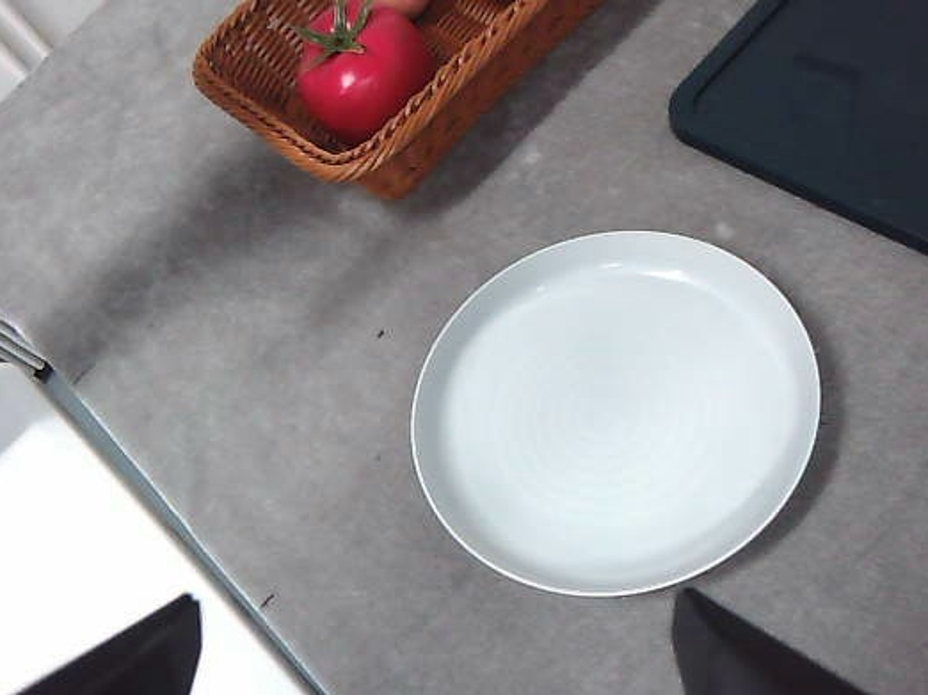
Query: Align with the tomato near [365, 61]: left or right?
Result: Left
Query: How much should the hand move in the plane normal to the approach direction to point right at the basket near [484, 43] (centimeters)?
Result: 2.5 centimeters to the right, then 10.7 centimeters up
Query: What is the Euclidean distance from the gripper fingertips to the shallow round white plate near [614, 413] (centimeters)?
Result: 27.2 centimeters
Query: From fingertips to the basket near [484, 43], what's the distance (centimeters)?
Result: 38.9 centimeters
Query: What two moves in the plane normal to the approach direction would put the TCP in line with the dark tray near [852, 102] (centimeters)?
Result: 20.7 centimeters to the right, then 7.7 centimeters up
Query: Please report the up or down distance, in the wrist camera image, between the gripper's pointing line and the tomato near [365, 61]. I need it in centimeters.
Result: 9.9 centimeters up
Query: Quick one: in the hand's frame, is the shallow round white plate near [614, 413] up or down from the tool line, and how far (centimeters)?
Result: 6.0 centimeters down
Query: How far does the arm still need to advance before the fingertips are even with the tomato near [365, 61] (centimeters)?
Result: 38.7 centimeters
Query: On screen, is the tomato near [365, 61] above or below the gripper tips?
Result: Above
